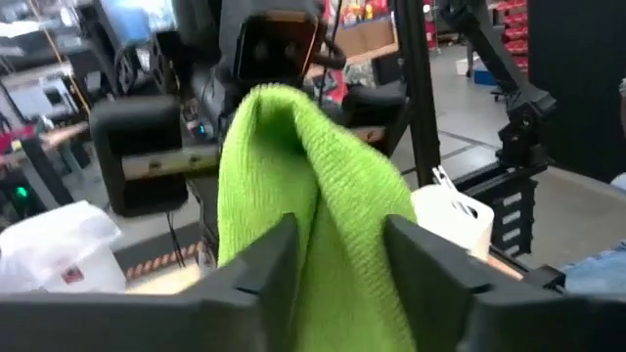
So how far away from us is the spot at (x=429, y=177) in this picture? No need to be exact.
569 millimetres
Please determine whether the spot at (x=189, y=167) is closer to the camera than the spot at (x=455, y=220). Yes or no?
yes
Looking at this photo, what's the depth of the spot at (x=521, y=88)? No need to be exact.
582 millimetres
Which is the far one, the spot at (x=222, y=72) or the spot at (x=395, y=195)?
the spot at (x=222, y=72)
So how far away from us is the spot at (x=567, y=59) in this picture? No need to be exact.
1893 millimetres
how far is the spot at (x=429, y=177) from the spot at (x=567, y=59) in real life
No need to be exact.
2003 millimetres
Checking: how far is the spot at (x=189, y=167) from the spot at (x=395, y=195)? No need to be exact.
114 millimetres
